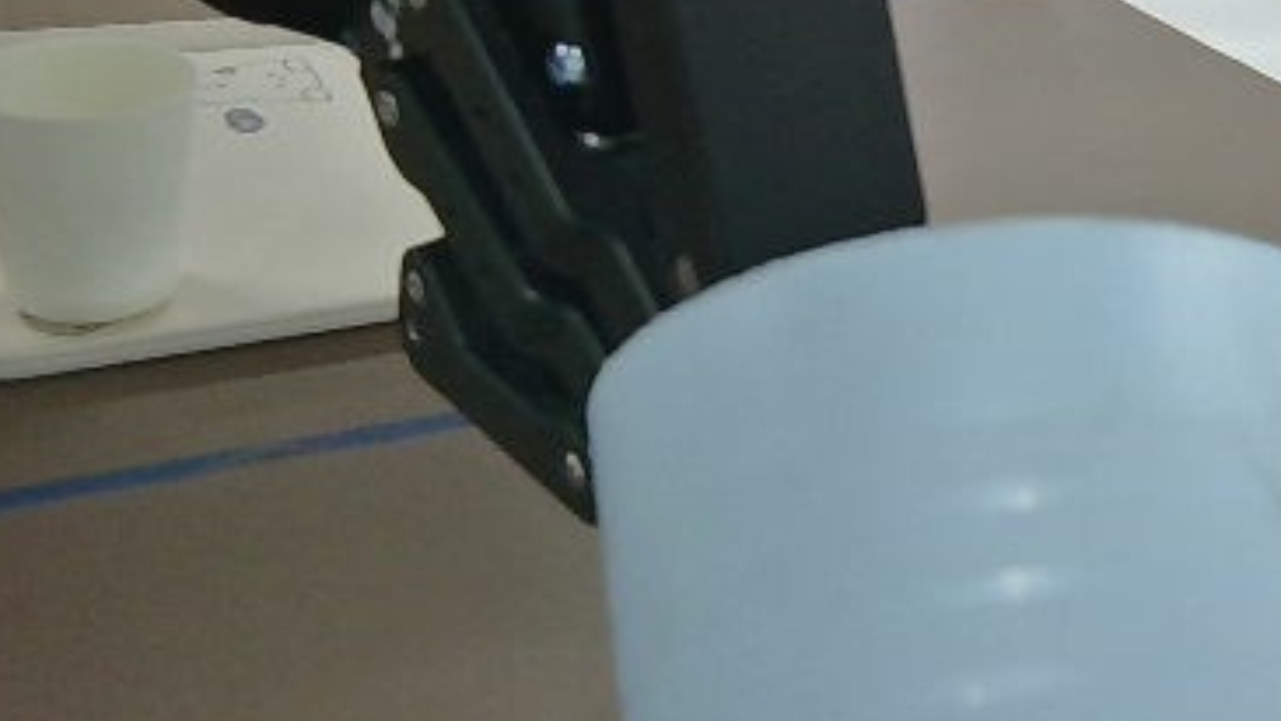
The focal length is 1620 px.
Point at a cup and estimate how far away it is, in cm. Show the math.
Pixel: (75, 117)
Edges: (75, 36), (75, 323)
Apparent size = 323 - 36 = 287 px
Actual size: about 9.9 cm
Distance = focal length * actual size / apparent size = 1620 * 9.9 / 287 = 55.9 cm
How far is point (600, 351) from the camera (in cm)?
22.5
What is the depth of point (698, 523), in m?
0.142
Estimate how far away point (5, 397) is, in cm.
52.2
